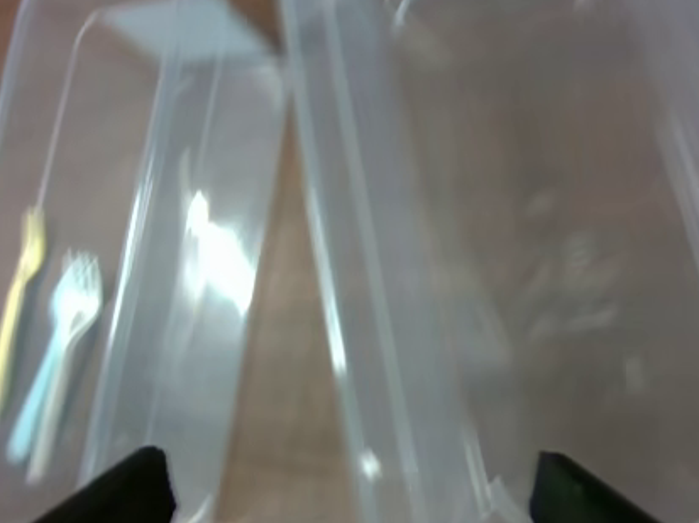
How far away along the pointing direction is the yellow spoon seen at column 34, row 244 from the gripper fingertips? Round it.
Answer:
About 13 inches, forward only.
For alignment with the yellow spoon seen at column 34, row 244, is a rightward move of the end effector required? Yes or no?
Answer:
no
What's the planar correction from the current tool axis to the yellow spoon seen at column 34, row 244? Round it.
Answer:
Shift 10 inches left and 3 inches down.
